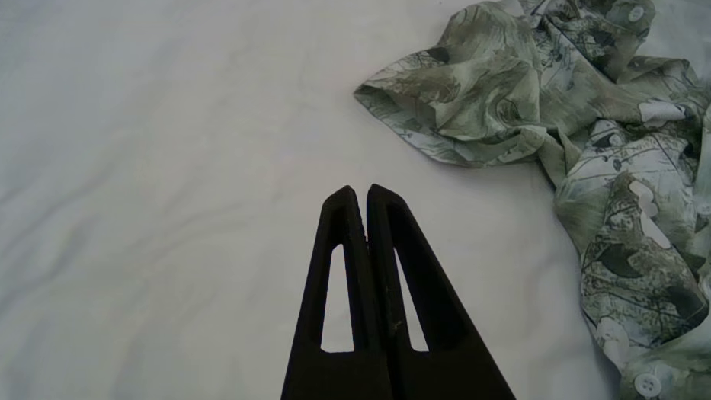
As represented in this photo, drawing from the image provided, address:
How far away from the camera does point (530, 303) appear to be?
1.155 feet

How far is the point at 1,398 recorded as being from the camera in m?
0.273

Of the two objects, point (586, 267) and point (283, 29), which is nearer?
point (586, 267)

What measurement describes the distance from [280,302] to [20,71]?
299 millimetres

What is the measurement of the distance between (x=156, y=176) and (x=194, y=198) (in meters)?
0.036

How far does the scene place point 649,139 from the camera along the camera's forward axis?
41.4 centimetres

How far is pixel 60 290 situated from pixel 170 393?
0.338ft

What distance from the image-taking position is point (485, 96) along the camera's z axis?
0.433 metres

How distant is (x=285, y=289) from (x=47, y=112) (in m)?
0.243

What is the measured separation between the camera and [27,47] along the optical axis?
41.3cm

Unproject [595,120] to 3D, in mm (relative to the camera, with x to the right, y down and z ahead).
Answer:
(195, -65, 422)

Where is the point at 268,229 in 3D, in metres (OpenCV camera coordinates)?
(-0.065, 0.022, 0.361)

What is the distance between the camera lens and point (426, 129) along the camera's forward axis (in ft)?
1.396

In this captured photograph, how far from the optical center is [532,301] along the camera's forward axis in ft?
1.159

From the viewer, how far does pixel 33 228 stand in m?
0.327

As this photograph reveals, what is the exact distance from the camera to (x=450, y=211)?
0.388 metres

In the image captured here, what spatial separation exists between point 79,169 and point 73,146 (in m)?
0.023

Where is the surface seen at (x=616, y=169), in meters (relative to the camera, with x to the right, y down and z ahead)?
(0.198, -0.023, 0.393)

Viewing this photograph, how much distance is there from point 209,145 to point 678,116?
15.31 inches

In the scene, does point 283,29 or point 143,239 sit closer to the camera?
point 143,239
